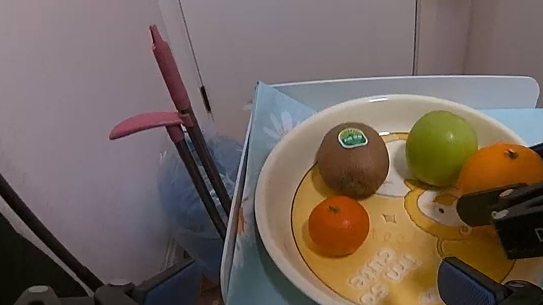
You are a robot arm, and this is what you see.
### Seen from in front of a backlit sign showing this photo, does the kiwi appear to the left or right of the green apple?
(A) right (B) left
B

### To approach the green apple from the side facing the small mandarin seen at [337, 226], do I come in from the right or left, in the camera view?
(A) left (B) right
A

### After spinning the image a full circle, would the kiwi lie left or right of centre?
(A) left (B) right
B

